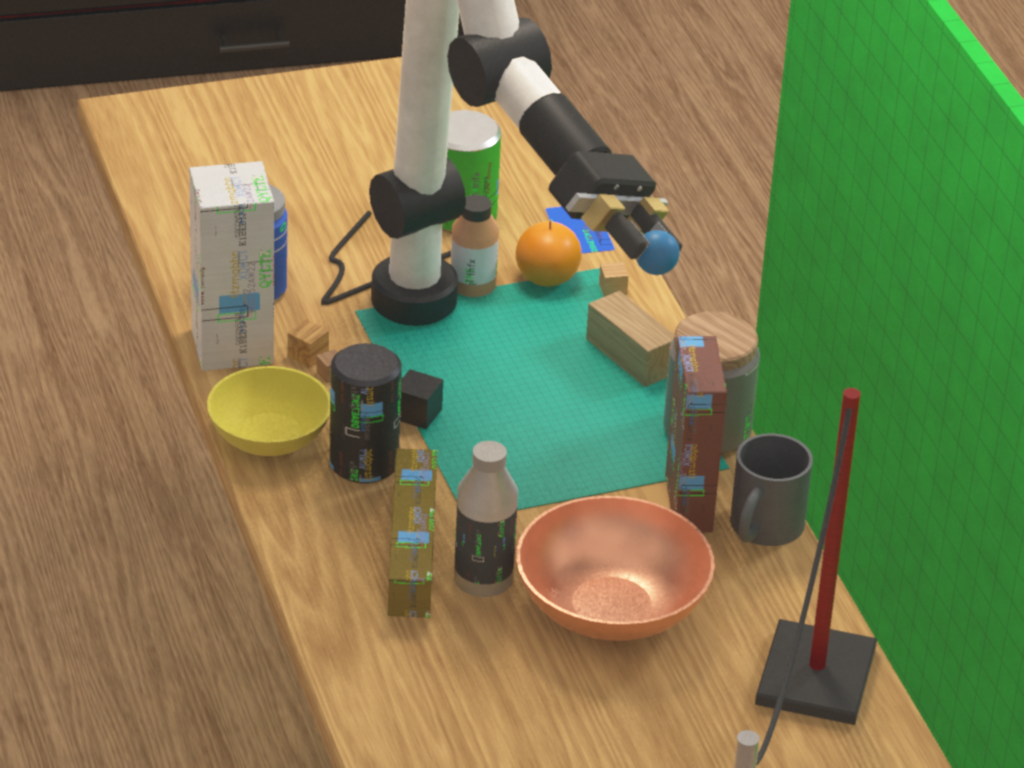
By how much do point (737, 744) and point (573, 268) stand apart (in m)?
1.04

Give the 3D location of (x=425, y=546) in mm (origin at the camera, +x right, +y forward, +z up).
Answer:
(-78, 3194, -147)

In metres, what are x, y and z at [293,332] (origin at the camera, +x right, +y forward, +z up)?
(-0.215, 3.470, 0.051)

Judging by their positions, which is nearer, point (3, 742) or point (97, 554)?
point (3, 742)

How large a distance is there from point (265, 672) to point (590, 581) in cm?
98.4

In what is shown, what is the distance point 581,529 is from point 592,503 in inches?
1.03

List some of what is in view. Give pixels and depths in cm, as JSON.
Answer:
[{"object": "bottle", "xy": [486, 524], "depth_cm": 315.9}]

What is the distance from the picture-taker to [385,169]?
375.6cm

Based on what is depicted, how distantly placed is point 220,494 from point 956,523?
39.88 inches

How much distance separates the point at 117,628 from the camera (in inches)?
164.61

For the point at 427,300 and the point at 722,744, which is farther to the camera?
the point at 427,300

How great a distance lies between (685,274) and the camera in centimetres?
480.5

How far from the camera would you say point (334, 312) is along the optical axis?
3548mm

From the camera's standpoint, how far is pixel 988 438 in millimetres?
3707

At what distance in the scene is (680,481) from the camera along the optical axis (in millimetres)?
3254

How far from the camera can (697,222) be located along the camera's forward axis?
193.11 inches

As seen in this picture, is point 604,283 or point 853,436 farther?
point 604,283

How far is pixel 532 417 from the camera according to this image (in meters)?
3.42
